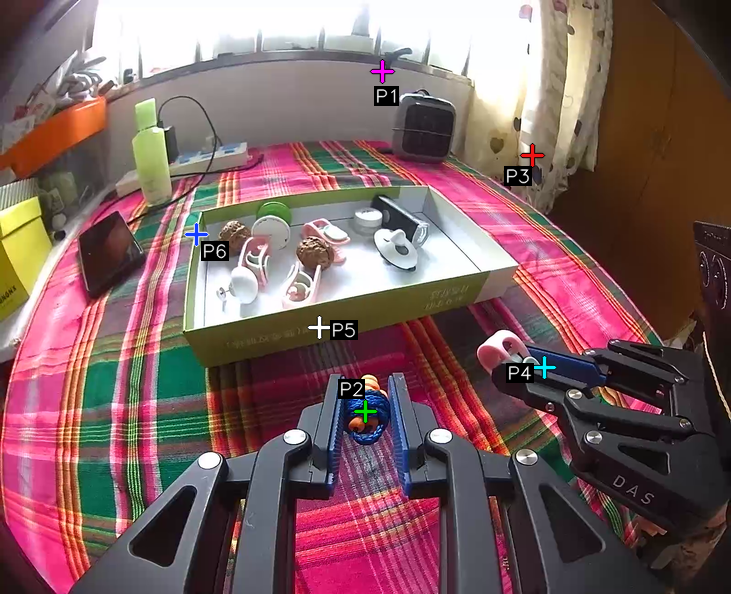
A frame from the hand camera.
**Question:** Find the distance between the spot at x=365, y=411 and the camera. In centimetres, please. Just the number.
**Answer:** 11

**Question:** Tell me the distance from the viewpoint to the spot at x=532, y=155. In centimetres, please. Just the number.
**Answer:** 51

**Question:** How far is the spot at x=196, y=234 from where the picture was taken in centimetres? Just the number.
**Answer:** 19

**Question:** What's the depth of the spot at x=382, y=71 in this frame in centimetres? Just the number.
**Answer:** 50

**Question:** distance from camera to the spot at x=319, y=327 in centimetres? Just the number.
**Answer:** 16

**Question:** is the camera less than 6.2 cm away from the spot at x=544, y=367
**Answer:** No

